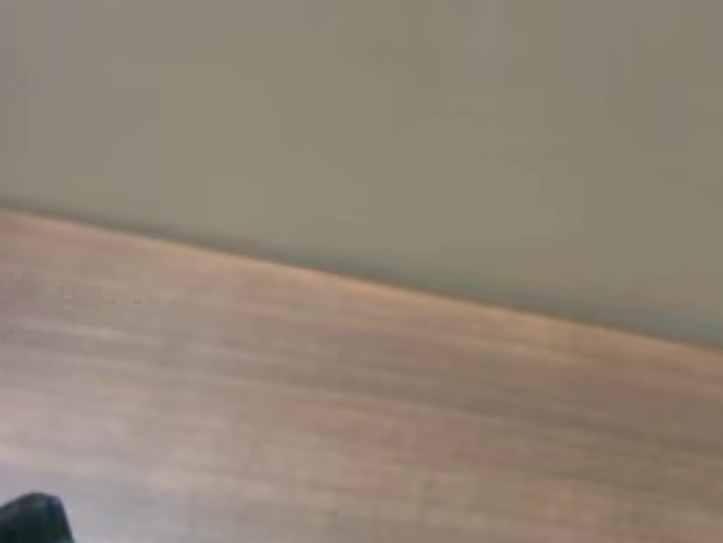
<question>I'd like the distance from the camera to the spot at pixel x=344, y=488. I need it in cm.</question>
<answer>54.0</answer>
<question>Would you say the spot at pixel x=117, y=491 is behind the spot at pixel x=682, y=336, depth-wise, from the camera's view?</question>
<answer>no</answer>
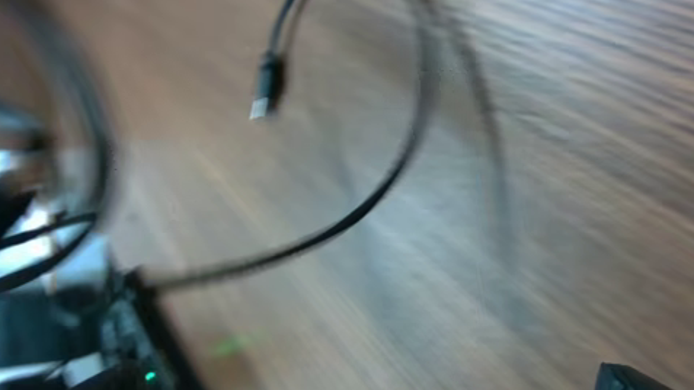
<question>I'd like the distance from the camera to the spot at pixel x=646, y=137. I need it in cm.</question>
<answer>11.5</answer>
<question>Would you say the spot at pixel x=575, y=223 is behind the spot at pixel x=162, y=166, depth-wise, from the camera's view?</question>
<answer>no</answer>
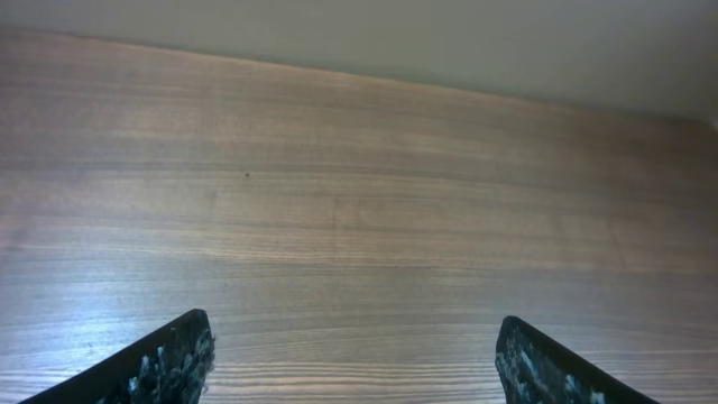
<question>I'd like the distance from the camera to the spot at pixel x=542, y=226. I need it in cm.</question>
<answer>59.0</answer>
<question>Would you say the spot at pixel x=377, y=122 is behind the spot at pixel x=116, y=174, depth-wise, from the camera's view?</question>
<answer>yes</answer>
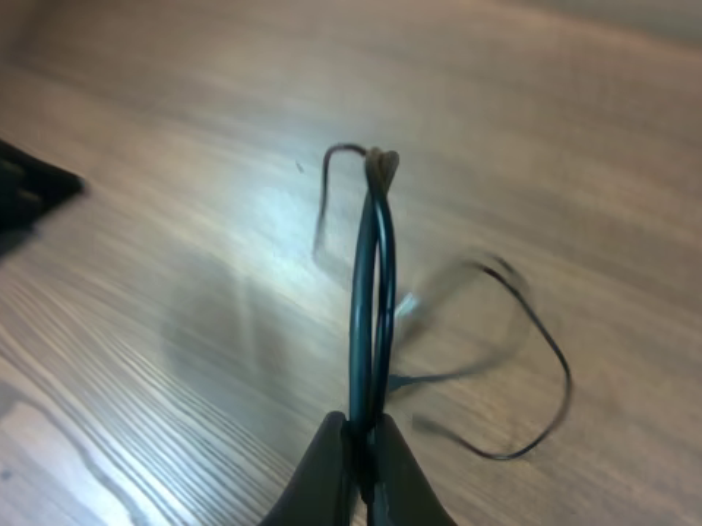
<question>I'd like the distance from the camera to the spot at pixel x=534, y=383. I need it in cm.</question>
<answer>38.9</answer>
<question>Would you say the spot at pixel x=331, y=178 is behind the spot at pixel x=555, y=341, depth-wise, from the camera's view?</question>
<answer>yes</answer>
